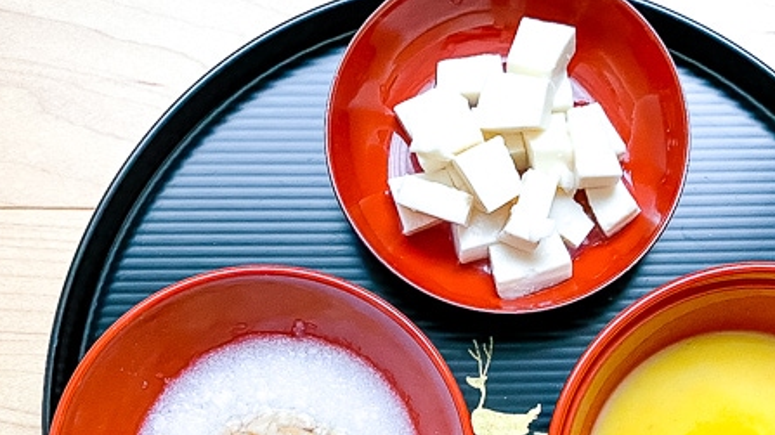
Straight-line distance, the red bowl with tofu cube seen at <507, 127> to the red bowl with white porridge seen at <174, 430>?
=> ~120 mm
